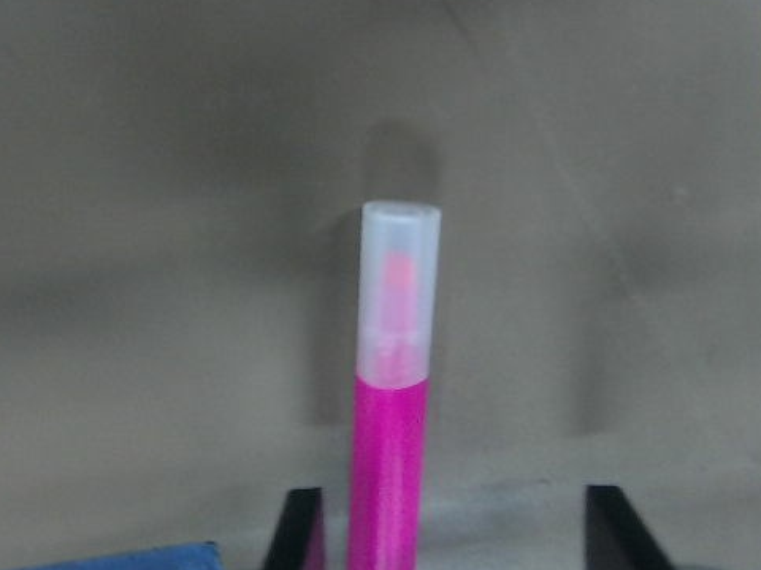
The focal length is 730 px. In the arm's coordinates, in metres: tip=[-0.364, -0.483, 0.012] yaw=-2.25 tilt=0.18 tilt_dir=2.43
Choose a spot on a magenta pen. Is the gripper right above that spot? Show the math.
Magenta pen: at (400, 233)
Going straight down, the gripper lands at: (446, 467)
Offset right in the picture: about -0.011 m
Offset up in the picture: about 0.064 m
Picture right, in the arm's axes = (cos(yaw), sin(yaw)) = (cos(-2.25), sin(-2.25)) = (-0.628, -0.778)
Picture up, in the arm's axes = (-sin(yaw), cos(yaw)) = (0.778, -0.628)
Move = offset right * picture right + offset up * picture up = -0.011 * (-0.628, -0.778) + 0.064 * (0.778, -0.628) = (0.057, -0.032) m
Goal = tip + move = (-0.364, -0.483) + (0.057, -0.032) = (-0.307, -0.515) m
Length of the move = sqrt(0.057^2 + (-0.032)^2) = 0.065 m
Lined up (within 0.02 m)? 0.065 >= 0.02, so no
